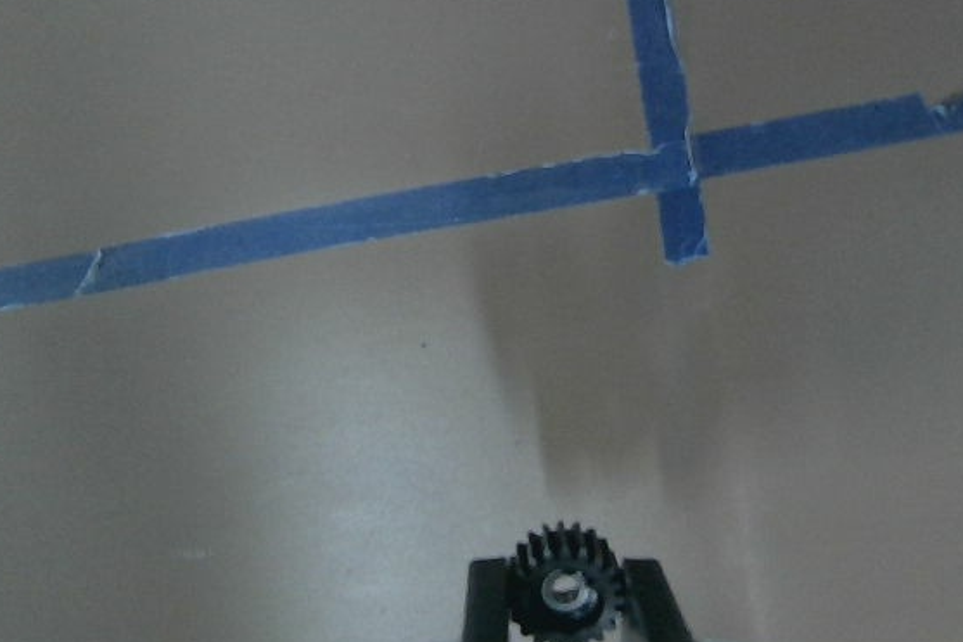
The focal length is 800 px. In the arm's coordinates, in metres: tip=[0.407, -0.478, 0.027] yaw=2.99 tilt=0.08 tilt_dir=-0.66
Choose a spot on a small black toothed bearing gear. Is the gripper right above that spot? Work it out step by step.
Small black toothed bearing gear: at (566, 592)
Going straight down, the gripper lands at: (564, 609)
Offset right in the image ≈ 0.001 m
Offset up in the image ≈ 0.009 m
Image right, in the arm's axes = (cos(yaw), sin(yaw)) = (cos(2.99), sin(2.99)) = (-0.989, 0.151)
Image up, in the arm's axes = (-sin(yaw), cos(yaw)) = (-0.151, -0.989)
Move = offset right × image right + offset up × image up = 0.001 × (-0.989, 0.151) + 0.009 × (-0.151, -0.989) = (-0.002, -0.009) m
Target = tip + move = (0.407, -0.478) + (-0.002, -0.009) = (0.405, -0.487) m
Length of the move = √((-0.002)² + (-0.009)²) = 0.009 m
Lined up (within 0.02 m)? 0.009 < 0.02, so yes
